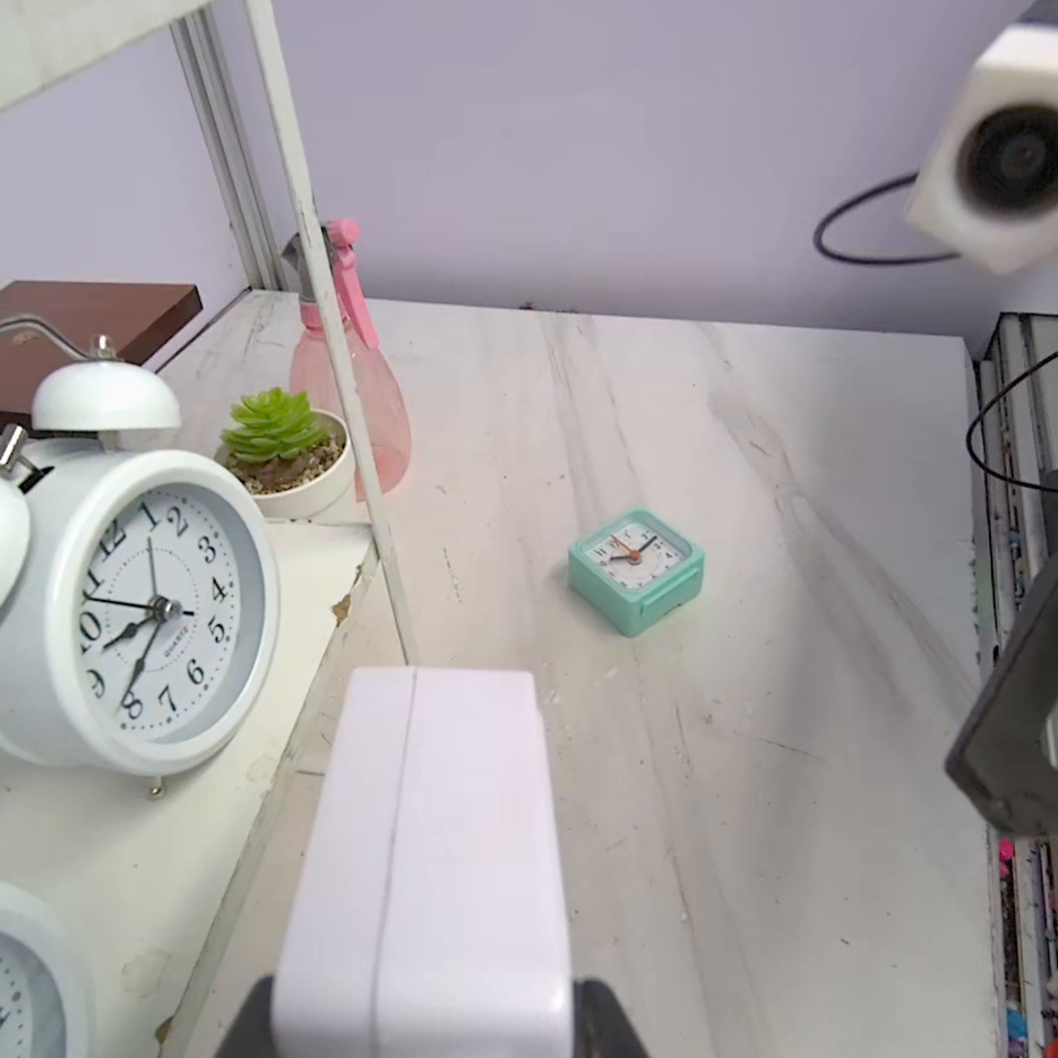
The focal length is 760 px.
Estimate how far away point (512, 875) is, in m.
0.084
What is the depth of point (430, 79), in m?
0.695
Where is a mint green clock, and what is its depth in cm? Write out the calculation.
Position in the image: (633, 566)
Endpoints: (588, 600), (684, 537)
Span in pixels = √((684 − 588)² + (600 − 537)²) = 115 px
Actual span ≈ 7.0 cm
Depth = focal length × actual span / span in pixels = 760 × 7.0 / 115 = 46.3 cm
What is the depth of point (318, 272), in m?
0.227
